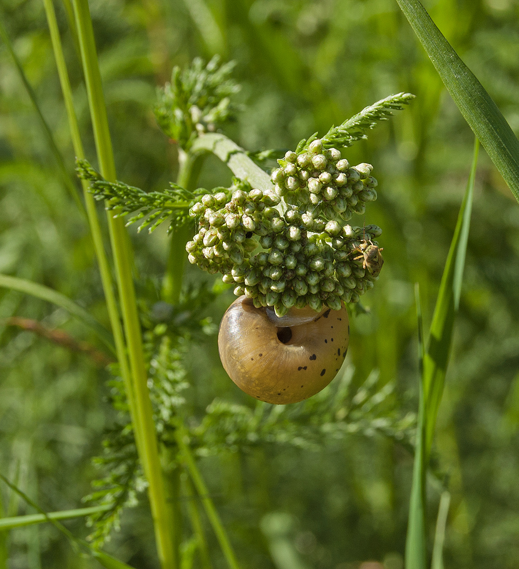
1. I need to know if the brown insect is closer than 6 cm to the camera. (Y/N)
N
2. I need to know if the brown snail shell near x=282, y=350 is closer than 26 cm to the camera. (Y/N)
Y
3. I need to know if the spot at x=224, y=257 is closer than 30 cm to the camera. (Y/N)
Y
4. I need to know if the tall grass blade near x=445, y=309 is closer than 20 cm to the camera. (Y/N)
Y
5. I need to know if the flower bud cluster near x=280, y=250 is closer than 20 cm to the camera. (Y/N)
Y
6. I need to know if the green stem near x=181, y=232 is closer than 7 cm to the camera. (Y/N)
N
7. what depth is the spot at x=275, y=270 at
A rough figure will do.
From the lens, the spot at x=275, y=270 is about 10 cm away.
